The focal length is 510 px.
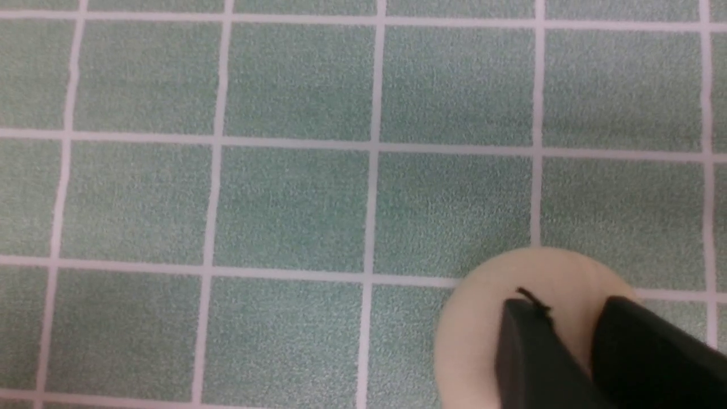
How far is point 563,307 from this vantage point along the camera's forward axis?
0.124 m

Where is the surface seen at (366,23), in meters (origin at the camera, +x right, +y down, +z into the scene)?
(0.000, -0.059, 0.161)

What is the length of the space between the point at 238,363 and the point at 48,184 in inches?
3.23

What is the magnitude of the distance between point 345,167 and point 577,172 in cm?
6.8

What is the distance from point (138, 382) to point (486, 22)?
0.151 m

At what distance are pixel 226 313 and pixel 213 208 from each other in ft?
0.105

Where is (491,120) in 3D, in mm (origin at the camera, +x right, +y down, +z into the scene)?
(38, -27, 155)

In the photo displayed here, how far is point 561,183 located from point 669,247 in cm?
3.5

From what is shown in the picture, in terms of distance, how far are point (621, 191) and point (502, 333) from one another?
68 mm

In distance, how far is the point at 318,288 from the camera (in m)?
0.152

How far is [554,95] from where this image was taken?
15.4cm

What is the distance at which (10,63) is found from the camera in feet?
0.546

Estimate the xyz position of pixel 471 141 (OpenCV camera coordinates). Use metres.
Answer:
(0.031, -0.021, 0.154)

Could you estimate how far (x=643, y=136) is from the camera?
15.1cm

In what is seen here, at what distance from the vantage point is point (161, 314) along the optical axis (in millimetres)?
154

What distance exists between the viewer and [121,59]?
164 millimetres

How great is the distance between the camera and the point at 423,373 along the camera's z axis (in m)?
0.148

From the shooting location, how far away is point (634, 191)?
0.149m
